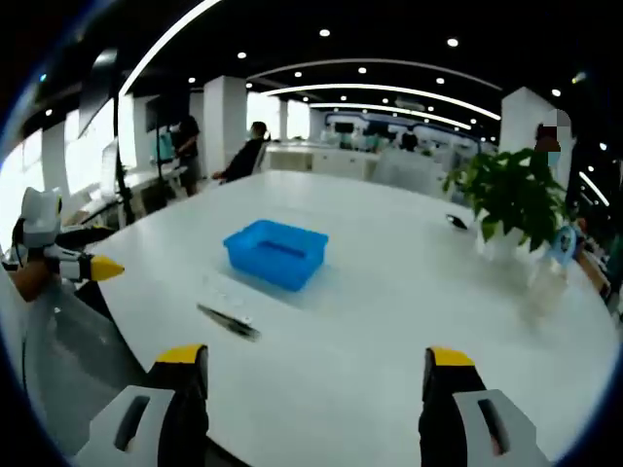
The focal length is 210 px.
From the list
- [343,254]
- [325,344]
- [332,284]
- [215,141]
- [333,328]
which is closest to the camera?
[325,344]

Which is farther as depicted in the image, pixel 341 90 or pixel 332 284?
pixel 341 90

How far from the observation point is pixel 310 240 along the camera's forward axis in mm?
408

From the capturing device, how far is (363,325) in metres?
0.28

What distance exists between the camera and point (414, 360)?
221 millimetres

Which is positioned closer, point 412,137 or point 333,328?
point 333,328

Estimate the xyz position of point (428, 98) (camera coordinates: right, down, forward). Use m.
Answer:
(2.855, -3.722, 3.541)

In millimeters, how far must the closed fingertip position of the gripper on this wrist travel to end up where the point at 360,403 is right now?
132

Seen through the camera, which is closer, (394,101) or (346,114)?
(394,101)

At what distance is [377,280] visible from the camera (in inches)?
14.37

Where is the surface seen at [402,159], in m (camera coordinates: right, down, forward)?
(0.700, -0.705, 1.425)

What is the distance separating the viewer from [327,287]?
346mm

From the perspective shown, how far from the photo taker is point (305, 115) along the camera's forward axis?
5.20 metres

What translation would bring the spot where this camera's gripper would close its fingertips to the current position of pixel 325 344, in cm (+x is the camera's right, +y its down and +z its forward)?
(1.1, 6.6, 12.4)

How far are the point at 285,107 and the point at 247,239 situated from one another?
6.14 metres

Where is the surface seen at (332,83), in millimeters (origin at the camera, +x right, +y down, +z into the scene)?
(436, -3974, 3796)

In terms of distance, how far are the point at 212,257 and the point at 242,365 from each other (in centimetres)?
26.4

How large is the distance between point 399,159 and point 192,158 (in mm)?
2347

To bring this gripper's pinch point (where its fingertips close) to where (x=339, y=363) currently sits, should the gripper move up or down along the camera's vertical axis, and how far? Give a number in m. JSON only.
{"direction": "down", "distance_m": 0.081}

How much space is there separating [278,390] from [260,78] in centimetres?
506.3

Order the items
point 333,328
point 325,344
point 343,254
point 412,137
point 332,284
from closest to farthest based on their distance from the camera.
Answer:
point 325,344
point 333,328
point 332,284
point 343,254
point 412,137

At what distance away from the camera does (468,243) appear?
0.51 metres

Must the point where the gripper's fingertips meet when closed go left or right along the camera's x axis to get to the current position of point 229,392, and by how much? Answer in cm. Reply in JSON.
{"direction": "left", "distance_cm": 10.1}

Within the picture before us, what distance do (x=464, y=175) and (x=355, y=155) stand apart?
7.459 feet

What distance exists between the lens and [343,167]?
261.2 centimetres

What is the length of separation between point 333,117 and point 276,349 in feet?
20.56

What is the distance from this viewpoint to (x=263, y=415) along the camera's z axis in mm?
160
